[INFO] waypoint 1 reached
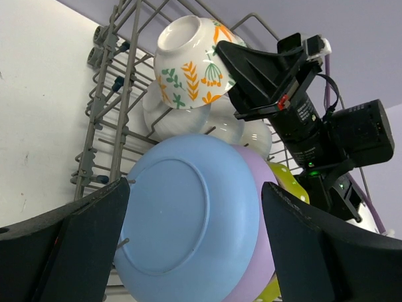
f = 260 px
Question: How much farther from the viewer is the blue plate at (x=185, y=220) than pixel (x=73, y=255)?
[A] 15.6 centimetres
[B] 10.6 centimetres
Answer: [A]

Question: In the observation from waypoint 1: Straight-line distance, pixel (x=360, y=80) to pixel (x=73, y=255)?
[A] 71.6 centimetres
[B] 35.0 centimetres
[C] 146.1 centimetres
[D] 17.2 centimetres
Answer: [A]

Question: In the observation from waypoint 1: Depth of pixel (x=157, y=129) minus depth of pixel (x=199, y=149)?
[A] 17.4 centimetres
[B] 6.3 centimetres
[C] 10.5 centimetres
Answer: [C]

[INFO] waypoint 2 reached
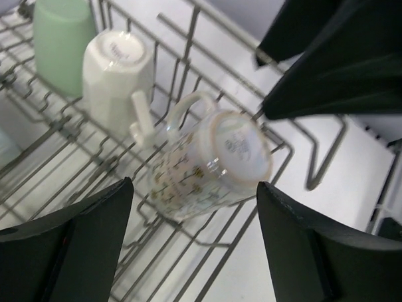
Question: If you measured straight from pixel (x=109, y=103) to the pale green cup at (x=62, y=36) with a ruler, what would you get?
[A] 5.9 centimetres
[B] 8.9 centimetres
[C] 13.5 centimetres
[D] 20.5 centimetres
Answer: [B]

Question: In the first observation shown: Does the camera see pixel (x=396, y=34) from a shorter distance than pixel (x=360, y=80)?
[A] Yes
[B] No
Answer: [A]

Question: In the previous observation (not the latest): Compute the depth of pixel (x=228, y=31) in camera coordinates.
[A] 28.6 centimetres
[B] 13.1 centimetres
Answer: [A]

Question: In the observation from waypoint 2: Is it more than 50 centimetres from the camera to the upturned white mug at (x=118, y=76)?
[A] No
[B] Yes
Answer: [A]

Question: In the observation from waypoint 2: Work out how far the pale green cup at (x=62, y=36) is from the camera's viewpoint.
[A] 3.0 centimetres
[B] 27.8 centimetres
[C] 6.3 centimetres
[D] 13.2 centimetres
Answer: [B]

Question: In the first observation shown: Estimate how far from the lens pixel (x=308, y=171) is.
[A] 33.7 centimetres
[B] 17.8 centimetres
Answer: [A]

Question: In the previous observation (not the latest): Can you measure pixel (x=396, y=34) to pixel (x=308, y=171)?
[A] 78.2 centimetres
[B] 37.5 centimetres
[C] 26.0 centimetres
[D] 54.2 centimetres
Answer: [B]

